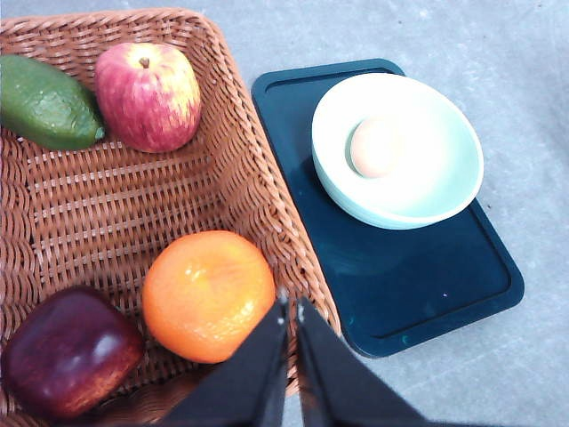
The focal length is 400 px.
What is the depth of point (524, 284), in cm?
35.1
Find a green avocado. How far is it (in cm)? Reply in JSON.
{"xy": [47, 106], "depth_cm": 26.8}
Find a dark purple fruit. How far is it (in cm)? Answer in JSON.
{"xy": [70, 350], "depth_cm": 19.8}
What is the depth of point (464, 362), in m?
0.309
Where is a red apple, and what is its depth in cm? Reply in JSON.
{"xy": [148, 97], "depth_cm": 26.6}
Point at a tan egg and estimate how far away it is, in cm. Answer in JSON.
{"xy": [375, 147], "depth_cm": 35.9}
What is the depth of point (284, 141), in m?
0.366
